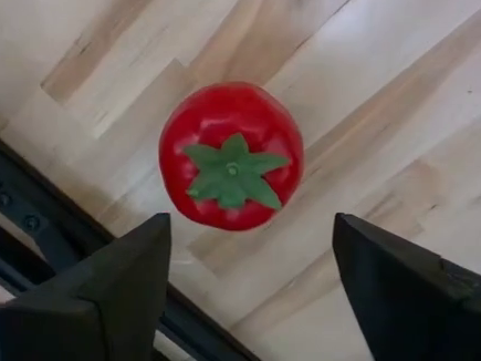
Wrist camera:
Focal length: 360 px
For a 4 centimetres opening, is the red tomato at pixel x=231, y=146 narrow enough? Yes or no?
no

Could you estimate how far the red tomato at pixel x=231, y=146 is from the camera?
14.4 centimetres

